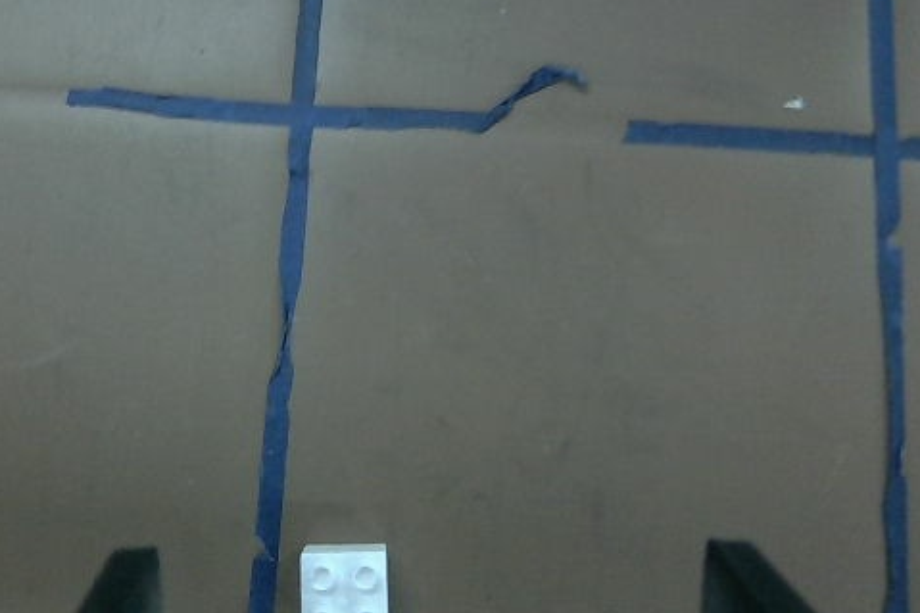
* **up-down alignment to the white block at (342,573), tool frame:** 7.7 cm down.
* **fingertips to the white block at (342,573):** 18.0 cm.
